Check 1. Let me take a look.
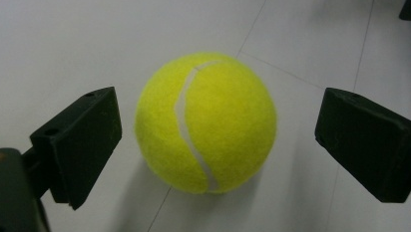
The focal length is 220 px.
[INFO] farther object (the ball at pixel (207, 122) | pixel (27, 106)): pixel (27, 106)
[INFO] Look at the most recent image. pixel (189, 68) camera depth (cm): 8.3
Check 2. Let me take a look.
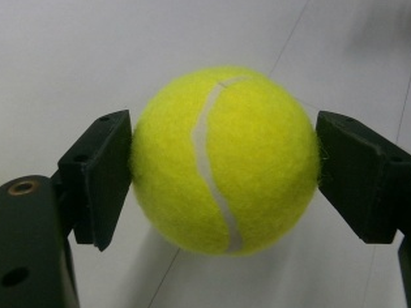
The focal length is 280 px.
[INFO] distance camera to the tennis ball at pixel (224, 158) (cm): 8.6
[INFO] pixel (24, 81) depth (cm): 17.2
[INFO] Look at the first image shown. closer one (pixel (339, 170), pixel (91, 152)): pixel (91, 152)
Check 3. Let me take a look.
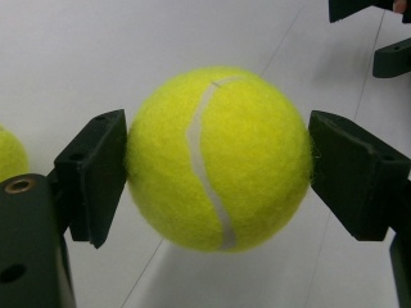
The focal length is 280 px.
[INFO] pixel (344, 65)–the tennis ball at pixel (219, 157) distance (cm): 27.0
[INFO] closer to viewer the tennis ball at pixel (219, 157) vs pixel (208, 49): tennis ball at pixel (219, 157)
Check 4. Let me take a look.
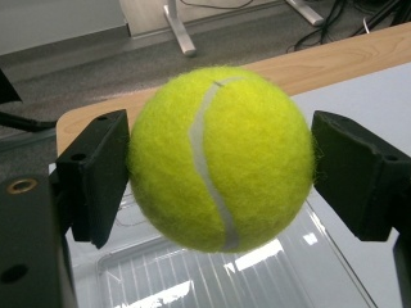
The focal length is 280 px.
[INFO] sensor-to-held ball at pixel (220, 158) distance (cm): 8.5
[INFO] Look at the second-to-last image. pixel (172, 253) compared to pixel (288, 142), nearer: pixel (288, 142)
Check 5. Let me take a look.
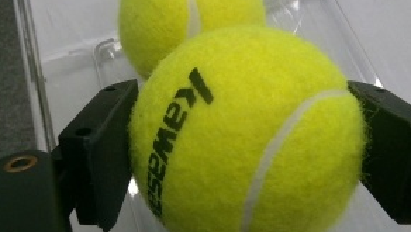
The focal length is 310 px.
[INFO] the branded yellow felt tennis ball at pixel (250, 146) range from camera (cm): 7.1
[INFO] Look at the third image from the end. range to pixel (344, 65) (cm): 29.5
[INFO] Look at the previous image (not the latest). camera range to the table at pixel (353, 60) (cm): 41.2
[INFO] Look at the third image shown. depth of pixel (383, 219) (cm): 8.2
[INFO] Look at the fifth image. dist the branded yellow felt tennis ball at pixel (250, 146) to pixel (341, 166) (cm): 2.6
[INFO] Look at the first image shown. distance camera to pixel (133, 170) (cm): 12.5
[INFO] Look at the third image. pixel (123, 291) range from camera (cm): 15.2
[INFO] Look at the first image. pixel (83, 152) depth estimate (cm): 6.8
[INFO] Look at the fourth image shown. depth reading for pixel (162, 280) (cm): 21.3
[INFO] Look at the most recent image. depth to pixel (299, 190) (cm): 7.3
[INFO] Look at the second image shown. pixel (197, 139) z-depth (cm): 8.8
